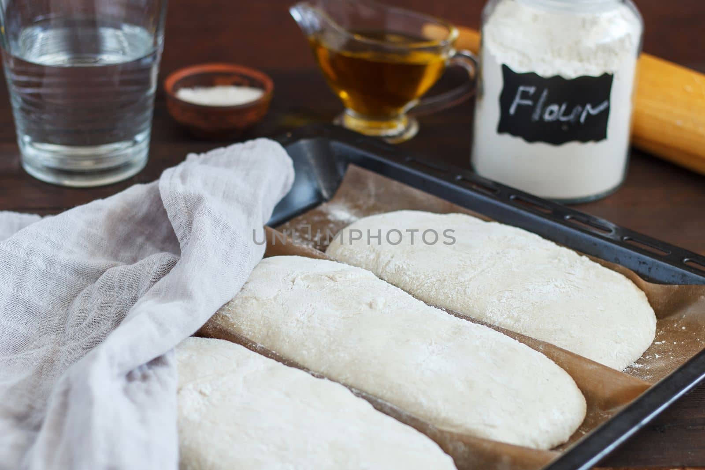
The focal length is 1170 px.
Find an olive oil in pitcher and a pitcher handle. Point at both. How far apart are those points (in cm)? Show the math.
Olive oil in pitcher: at (378, 72), depth ≈ 85.6 cm
Pitcher handle: at (454, 92), depth ≈ 94.1 cm
Gap in the image plane ≈ 6.4 cm
Depth gap = 94.1 - 85.6 = 8.5 cm
Distance = √(gap in the image plane² + depth gap²) = √(6.4² + 8.5²) = 10.6 cm
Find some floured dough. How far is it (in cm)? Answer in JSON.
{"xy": [407, 352], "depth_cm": 62.0}
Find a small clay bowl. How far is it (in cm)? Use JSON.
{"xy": [218, 114], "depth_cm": 87.7}
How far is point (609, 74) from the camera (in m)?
0.775
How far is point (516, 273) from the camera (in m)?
0.690
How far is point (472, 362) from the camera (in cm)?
61.7
